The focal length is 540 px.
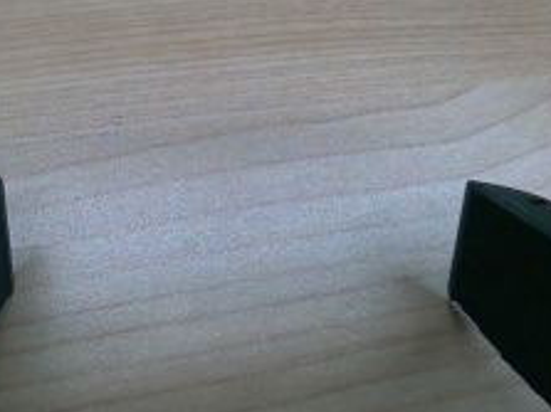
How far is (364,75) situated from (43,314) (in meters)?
0.09

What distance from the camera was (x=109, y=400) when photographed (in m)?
0.09

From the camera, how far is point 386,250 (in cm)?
11.3

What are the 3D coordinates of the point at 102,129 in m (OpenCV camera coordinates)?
(-0.038, -0.017, 0.112)

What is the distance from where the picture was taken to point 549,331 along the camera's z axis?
0.08 meters

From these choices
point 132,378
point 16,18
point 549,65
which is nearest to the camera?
point 132,378

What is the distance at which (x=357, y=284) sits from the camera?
0.11 m

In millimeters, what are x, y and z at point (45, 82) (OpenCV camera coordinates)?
(-52, -28, 114)

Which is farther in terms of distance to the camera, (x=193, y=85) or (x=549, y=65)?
(x=549, y=65)

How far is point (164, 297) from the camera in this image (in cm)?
10.0

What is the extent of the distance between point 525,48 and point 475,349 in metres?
0.08

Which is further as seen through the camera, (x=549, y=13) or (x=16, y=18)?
(x=549, y=13)

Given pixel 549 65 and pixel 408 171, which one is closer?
pixel 408 171

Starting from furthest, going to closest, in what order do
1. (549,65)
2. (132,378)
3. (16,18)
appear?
(549,65) > (16,18) > (132,378)

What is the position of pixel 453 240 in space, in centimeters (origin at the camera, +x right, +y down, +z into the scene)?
(3.5, 0.7, 11.7)

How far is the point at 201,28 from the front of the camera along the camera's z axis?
0.13 meters

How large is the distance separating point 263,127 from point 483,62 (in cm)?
5.9

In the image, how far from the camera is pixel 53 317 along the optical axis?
0.09 meters

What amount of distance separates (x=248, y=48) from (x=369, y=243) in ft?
0.18

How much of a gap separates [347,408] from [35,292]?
6.0cm

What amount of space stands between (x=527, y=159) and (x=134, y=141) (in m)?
0.09

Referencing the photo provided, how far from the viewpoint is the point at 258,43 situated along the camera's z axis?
0.13m

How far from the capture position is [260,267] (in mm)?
106
